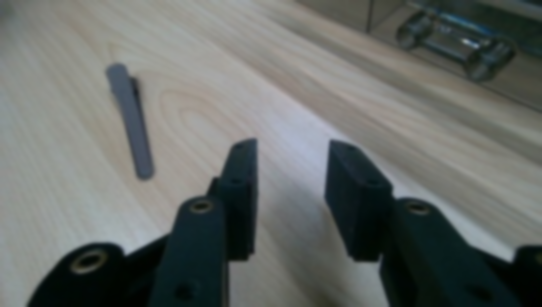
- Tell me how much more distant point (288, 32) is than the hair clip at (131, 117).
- Approximately 1.0in.
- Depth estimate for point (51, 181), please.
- About 5.5in from the camera.
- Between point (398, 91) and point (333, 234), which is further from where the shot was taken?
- Point (398, 91) lies farther out.
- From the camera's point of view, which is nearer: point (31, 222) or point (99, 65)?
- point (31, 222)
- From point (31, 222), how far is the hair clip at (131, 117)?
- About 2.7in apart.
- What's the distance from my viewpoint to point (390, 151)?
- That's 4.9in.
